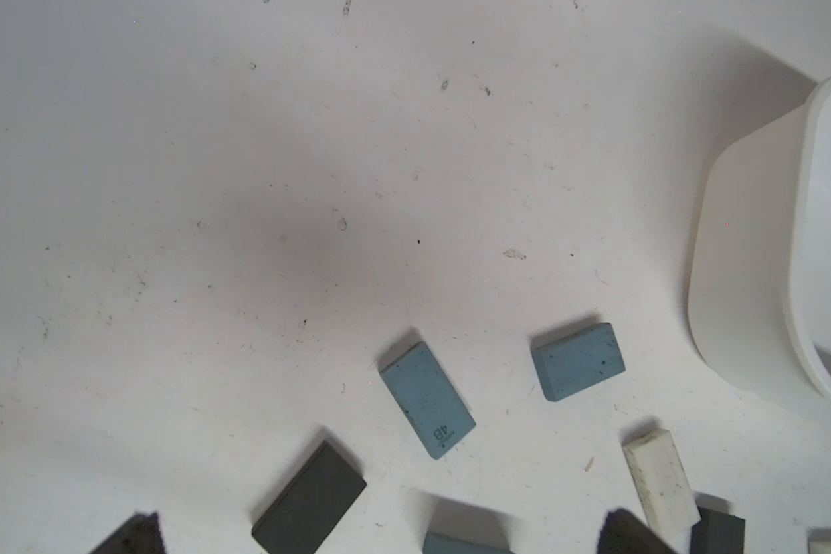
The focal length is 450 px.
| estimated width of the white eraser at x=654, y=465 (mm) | 27 |
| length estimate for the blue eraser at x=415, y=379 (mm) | 45 |
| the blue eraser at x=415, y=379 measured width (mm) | 25 |
